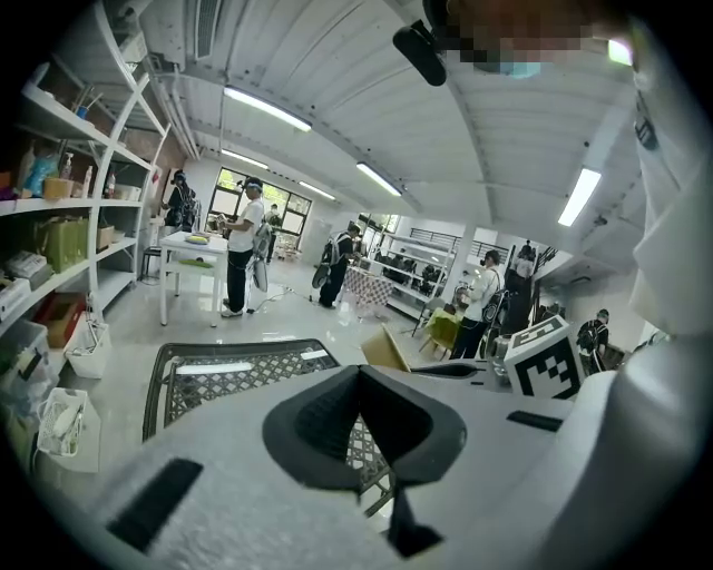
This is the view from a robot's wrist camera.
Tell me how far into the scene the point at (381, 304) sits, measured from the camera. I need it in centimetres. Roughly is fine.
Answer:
305
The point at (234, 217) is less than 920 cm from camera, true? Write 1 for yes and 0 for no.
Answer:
1
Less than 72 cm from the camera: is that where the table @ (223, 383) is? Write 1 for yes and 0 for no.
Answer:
1
